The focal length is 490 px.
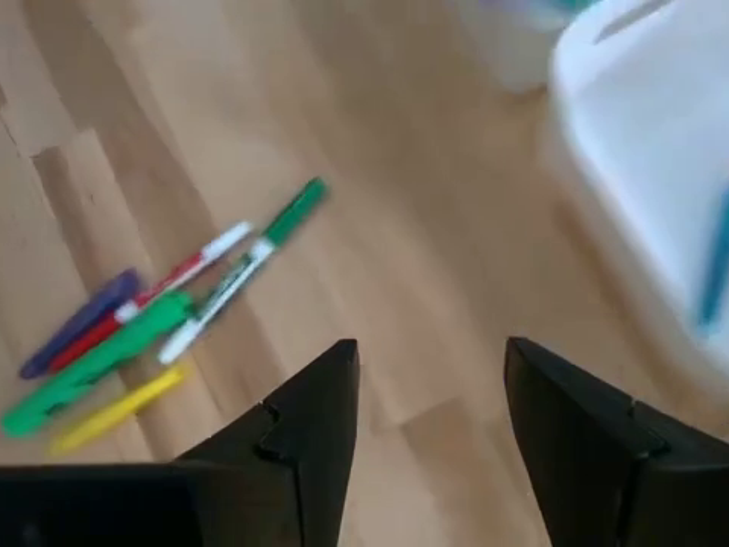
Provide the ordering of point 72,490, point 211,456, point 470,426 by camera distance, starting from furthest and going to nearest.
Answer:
point 470,426
point 211,456
point 72,490

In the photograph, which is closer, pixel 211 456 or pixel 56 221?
pixel 211 456

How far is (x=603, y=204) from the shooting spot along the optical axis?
0.227m

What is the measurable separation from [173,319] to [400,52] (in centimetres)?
20.8

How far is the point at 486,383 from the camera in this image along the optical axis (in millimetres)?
268

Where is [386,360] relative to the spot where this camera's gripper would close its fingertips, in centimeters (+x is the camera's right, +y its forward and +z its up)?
(-0.3, 16.7, -3.0)

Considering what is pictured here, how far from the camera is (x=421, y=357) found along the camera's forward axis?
27.4 centimetres

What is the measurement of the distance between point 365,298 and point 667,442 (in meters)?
0.225

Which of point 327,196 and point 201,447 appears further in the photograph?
point 327,196

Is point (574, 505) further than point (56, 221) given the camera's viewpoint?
No

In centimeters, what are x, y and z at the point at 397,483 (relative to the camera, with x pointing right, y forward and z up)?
(1.8, 26.5, -11.4)

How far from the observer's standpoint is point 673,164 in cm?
26.8

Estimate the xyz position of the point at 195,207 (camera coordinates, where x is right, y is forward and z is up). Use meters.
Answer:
(-0.101, 0.301, 0.040)

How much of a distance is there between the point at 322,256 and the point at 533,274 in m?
0.121

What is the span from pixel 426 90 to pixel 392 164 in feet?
0.167

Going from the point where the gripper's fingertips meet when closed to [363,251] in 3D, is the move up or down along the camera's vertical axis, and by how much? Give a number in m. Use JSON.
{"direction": "up", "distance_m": 0.032}

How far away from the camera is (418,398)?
0.888 ft

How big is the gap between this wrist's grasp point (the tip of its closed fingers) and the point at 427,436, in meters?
0.175

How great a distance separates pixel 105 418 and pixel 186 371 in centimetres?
4.9

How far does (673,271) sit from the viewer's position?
258mm

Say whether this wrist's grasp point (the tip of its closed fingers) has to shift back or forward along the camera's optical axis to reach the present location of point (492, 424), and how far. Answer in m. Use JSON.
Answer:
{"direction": "forward", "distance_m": 0.156}

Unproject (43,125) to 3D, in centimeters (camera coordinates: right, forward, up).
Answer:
(-20.4, 32.0, 9.4)

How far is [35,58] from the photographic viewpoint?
12.89 inches

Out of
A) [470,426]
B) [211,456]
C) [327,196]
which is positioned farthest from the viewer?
[327,196]

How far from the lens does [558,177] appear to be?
0.265 metres

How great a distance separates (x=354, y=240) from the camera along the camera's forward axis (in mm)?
287

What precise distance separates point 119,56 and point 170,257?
0.138 m
